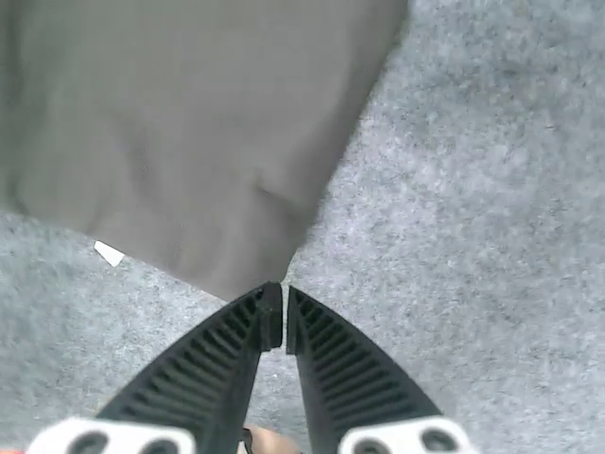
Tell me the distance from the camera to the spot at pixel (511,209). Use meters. 0.220 m
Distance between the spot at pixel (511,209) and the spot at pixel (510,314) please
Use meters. 0.064 m
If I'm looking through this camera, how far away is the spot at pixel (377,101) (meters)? 0.201 m
